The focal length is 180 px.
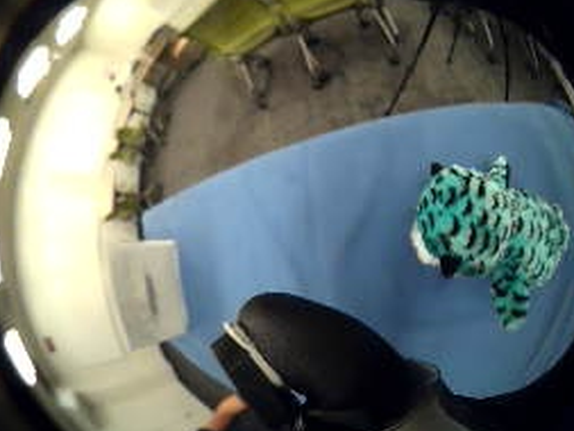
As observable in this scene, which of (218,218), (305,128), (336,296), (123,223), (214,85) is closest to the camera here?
(336,296)

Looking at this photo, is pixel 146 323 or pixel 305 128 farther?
pixel 305 128

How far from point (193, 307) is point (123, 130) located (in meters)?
2.591

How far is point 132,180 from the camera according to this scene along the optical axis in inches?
82.30

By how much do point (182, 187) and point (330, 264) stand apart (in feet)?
5.984

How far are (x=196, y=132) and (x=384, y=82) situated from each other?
5.556 feet

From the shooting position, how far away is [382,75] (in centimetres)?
69.9

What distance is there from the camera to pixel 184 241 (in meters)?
0.354

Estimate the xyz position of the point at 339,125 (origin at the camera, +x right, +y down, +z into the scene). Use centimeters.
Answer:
(28.7, -46.9, 84.8)

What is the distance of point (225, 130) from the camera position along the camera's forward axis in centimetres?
130.4

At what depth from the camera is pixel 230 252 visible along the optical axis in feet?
0.939

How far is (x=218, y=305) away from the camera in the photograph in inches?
12.03

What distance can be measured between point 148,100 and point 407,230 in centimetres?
372.8

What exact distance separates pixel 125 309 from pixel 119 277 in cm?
6.9

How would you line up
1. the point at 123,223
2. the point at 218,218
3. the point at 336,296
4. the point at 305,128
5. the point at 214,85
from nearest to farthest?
the point at 336,296 → the point at 218,218 → the point at 305,128 → the point at 214,85 → the point at 123,223

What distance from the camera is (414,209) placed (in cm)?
16.5

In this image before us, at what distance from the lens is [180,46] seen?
619 mm

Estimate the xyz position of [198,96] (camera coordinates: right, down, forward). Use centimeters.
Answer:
(-100.6, -137.2, 158.7)

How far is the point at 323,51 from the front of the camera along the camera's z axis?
2.791 ft

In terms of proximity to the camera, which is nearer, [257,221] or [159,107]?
[257,221]

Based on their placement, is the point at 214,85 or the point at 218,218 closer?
the point at 218,218

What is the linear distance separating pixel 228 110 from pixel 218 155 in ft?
1.398

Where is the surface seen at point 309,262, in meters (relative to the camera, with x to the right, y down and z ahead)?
(0.030, 0.060, 0.225)
